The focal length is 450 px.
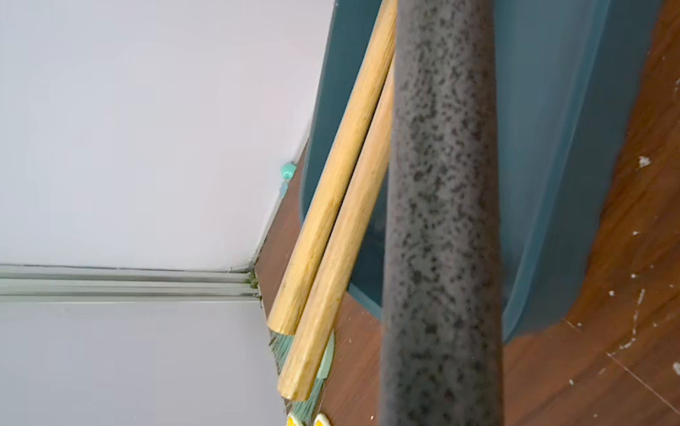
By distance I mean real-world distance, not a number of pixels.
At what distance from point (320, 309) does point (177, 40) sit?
0.33 metres

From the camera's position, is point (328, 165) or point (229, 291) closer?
point (328, 165)

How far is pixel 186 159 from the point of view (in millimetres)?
598

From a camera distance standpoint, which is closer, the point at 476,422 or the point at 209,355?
the point at 476,422

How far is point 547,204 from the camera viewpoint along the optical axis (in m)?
0.17

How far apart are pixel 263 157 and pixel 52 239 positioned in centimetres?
25.7

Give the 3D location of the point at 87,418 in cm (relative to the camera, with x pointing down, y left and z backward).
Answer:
(20.3, 25.8, -55.0)

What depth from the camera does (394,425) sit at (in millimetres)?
65

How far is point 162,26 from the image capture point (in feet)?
1.59

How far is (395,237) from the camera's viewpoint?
7.6cm

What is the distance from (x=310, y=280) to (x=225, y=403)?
1.163 feet

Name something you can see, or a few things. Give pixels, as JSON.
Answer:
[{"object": "small hoe", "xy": [440, 112]}, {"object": "storage box", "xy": [553, 42]}]

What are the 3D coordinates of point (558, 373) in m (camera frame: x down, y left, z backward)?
(0.080, -0.117, -0.223)

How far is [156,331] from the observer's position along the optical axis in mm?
648

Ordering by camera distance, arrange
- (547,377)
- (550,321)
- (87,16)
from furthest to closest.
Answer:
(87,16) → (547,377) → (550,321)

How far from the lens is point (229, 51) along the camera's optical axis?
0.52 m

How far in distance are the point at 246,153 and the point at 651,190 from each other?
50.4 cm

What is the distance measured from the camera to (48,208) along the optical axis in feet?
1.95
